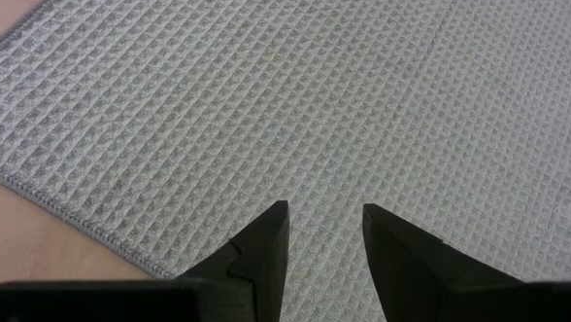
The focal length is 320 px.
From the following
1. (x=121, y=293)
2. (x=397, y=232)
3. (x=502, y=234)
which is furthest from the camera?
(x=502, y=234)

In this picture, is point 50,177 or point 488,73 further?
point 488,73

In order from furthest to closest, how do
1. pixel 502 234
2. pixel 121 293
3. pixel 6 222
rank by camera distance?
pixel 502 234, pixel 6 222, pixel 121 293

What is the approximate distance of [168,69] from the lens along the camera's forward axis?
17.5 centimetres

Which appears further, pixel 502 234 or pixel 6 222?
pixel 502 234

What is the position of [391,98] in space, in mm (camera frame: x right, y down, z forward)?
(68, -39, 197)

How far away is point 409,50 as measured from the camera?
207 mm

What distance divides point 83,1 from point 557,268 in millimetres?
326

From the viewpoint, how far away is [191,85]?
176mm

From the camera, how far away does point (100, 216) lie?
0.15 metres

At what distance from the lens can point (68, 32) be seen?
170 millimetres

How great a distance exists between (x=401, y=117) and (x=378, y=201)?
2.22 inches

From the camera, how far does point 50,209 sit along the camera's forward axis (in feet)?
0.50

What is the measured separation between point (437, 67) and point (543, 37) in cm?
10.3

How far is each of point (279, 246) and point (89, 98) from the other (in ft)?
0.46

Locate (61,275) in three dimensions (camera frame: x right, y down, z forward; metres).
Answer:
(-0.102, 0.052, 0.146)

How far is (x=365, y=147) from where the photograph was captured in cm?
18.6

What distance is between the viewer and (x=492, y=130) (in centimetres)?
20.5

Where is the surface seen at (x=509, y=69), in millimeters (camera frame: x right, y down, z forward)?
(162, -66, 219)

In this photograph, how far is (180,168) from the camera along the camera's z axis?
16.5 centimetres

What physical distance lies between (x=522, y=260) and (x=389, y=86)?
0.451 ft

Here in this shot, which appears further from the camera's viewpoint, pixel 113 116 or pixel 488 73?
pixel 488 73

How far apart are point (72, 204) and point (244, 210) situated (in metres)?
0.08
